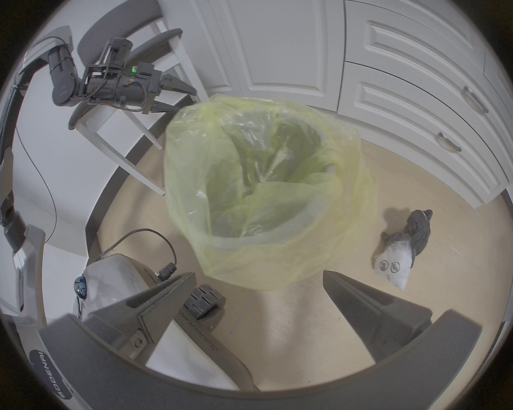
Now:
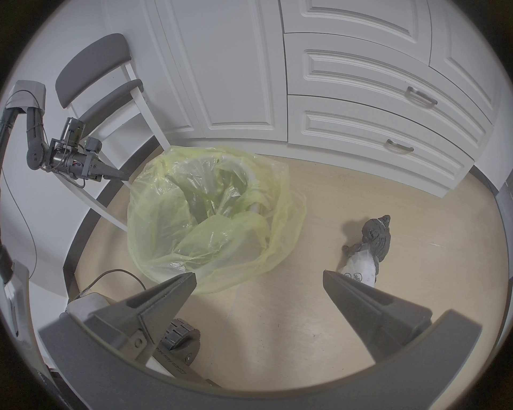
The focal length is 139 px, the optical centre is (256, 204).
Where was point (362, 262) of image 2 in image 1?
[402, 252]
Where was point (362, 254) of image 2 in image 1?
[402, 244]
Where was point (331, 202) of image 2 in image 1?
[376, 185]
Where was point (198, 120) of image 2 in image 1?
[237, 80]
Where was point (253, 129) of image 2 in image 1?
[300, 93]
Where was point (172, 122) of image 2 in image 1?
[207, 81]
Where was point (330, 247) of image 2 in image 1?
[370, 231]
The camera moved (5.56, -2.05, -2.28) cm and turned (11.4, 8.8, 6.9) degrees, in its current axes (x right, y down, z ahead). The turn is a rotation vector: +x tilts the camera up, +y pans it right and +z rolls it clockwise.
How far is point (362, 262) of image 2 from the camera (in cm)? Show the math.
In image 1: (402, 252)
Lens distortion: too large to triangulate
Depth by eye ≈ 24.9 cm
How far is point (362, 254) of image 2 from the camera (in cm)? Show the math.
In image 1: (402, 244)
Lens distortion: too large to triangulate
Depth by eye ≈ 26.7 cm
